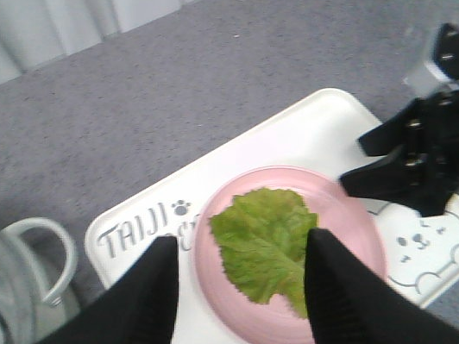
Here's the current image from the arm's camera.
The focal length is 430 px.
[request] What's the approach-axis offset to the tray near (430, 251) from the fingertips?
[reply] Approximately 28.6cm
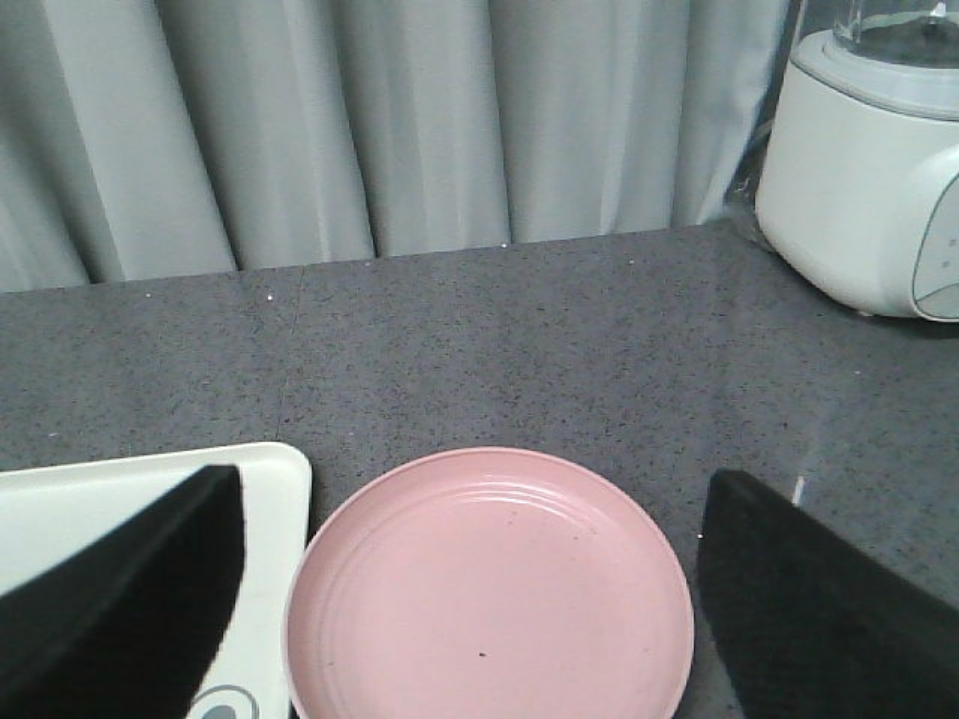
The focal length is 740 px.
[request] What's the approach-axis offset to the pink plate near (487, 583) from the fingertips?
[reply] Approximately 22.4cm
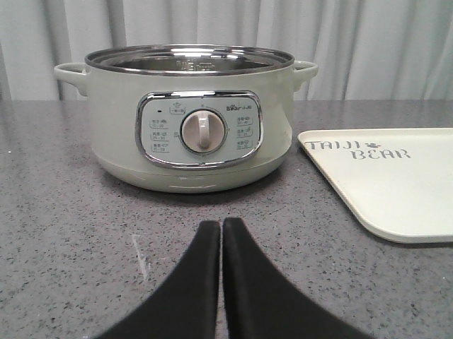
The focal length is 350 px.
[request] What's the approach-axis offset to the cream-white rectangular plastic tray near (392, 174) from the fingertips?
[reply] Approximately 27.5cm
